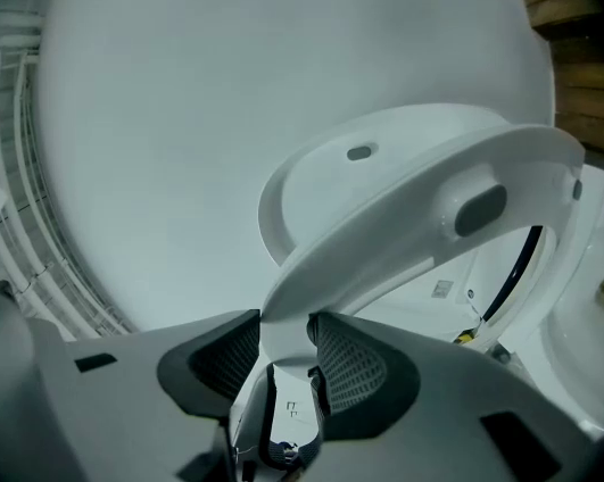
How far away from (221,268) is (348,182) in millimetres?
440

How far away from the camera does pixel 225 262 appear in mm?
484

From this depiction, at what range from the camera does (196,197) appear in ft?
1.280

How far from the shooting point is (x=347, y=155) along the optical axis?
268mm

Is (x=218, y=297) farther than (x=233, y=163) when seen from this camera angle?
Yes

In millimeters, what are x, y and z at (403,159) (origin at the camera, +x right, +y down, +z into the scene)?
(167, -131, 244)

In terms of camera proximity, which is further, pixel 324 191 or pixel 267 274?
pixel 267 274

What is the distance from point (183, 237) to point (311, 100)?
50.4 cm

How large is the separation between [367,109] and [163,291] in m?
0.996

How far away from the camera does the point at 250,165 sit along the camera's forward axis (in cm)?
33.5

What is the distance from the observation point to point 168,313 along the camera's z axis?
0.760 metres

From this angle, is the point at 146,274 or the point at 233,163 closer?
the point at 233,163

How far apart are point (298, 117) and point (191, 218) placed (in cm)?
38.0

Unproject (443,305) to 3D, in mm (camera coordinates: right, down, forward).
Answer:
(336, 154, 338)

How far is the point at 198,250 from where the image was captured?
483 mm

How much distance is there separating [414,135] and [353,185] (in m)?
0.131

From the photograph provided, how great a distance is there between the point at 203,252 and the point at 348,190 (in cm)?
45.0

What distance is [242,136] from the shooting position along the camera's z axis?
0.307 m

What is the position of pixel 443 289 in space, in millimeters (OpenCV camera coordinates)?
(316, 110, 324)

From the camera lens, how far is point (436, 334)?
1.069 feet

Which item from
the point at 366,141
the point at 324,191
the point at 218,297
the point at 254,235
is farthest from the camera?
the point at 218,297

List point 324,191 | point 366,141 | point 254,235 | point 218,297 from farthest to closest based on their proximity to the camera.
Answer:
point 218,297 → point 254,235 → point 324,191 → point 366,141

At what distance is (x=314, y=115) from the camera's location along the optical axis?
27.8 centimetres
